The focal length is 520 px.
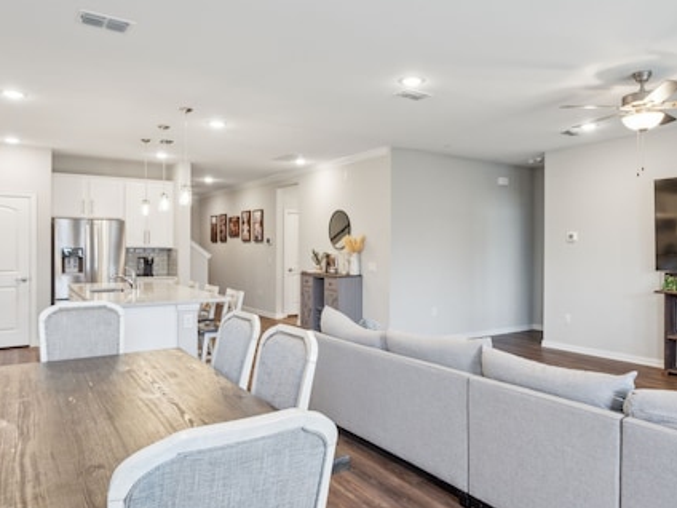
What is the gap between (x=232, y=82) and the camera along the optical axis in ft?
13.8

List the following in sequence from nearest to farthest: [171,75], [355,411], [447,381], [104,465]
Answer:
[104,465] → [447,381] → [355,411] → [171,75]

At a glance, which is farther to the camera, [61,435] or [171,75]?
[171,75]

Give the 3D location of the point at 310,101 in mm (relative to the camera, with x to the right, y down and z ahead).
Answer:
(-239, -1365, 4681)

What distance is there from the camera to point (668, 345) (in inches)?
206

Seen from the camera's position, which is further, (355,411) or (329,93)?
(329,93)

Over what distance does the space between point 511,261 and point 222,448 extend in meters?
7.53

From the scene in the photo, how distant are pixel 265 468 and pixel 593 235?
6.19 m

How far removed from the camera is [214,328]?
4959 mm

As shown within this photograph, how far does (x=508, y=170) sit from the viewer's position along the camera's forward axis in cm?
786

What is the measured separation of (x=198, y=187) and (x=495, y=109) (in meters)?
7.87

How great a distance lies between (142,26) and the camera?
10.5ft

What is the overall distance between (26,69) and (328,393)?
3206 millimetres

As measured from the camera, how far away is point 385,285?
6.76m

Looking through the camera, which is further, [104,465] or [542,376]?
[542,376]

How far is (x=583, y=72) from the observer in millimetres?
3709

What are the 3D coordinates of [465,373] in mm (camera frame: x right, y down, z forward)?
(647, 602, 2599)

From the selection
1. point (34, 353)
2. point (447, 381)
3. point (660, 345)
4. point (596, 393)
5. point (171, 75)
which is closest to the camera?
point (596, 393)

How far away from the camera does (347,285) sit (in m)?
7.06

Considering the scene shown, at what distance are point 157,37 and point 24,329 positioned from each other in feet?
16.9

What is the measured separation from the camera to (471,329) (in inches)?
294

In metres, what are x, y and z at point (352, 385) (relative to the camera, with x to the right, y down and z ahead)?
(0.09, 0.84, 3.33)

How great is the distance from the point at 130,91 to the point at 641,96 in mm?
4019
